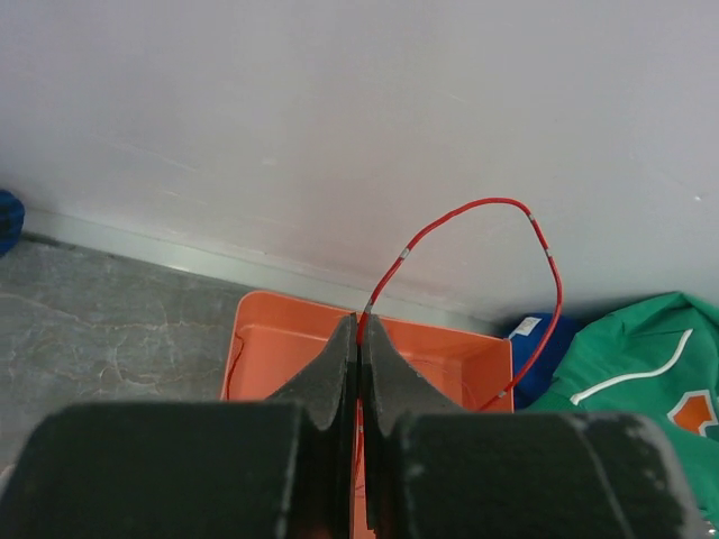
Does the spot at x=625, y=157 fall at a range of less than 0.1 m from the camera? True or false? false
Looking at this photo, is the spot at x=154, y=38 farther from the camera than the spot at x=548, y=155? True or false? false
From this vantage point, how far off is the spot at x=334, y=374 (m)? 0.092
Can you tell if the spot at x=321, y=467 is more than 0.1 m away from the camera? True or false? false
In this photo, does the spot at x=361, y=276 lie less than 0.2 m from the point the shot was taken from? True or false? false
